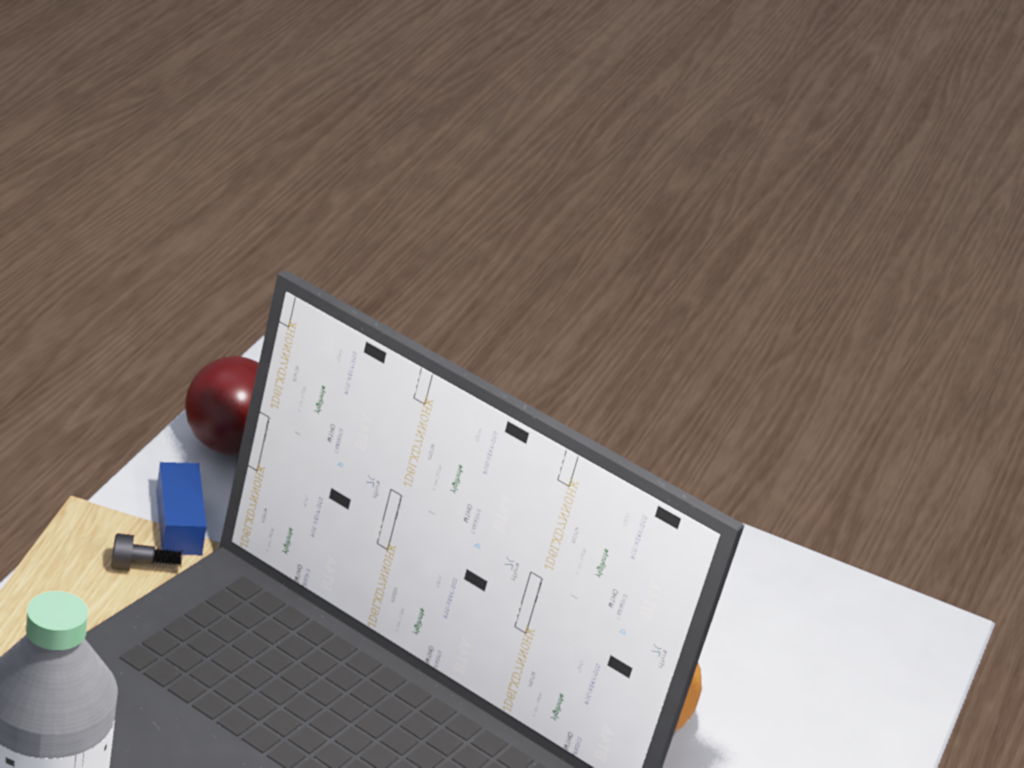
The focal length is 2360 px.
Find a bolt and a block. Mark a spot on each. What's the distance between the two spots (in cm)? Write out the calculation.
Bolt: pixel (140, 553), depth ≈ 146.4 cm
Block: pixel (181, 507), depth ≈ 149.6 cm
Offset in the image plane ≈ 3.4 cm
Depth offset = 149.6 - 146.4 = 3.2 cm
Distance = √(offset in the image plane² + depth offset²) = √(3.4² + 3.2²) = 4.7 cm
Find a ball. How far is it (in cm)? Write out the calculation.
Pixel: (221, 402)
Opposite edges: (207, 447), (226, 357)
Span in the image = √((226 - 207)² + (447 - 357)²) = 92 px
Real span ≈ 6.1 cm
Distance from the camera = focal length · real span / span in the image = 2360 · 6.1 / 92 = 156.5 cm
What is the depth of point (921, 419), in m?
2.951
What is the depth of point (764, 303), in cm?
311.8
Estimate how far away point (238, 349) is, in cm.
280.5
